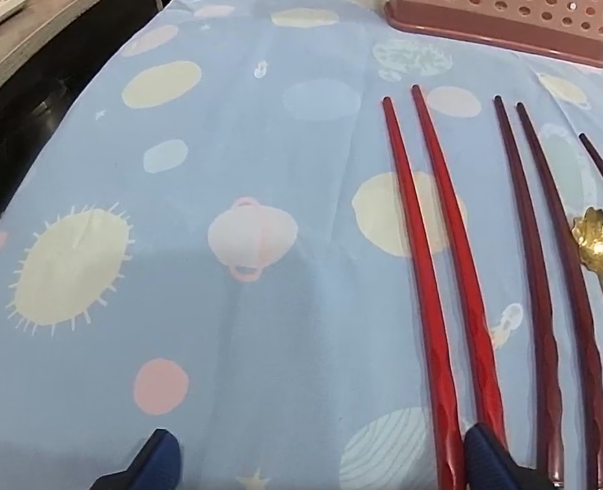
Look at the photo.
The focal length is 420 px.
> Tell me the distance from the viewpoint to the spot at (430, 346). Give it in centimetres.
13.0 centimetres.
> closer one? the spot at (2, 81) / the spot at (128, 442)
The spot at (128, 442).
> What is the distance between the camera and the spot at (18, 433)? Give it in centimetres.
11.9 centimetres.
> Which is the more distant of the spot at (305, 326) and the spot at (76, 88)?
The spot at (76, 88).
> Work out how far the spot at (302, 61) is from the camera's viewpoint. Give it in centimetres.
24.6 centimetres.
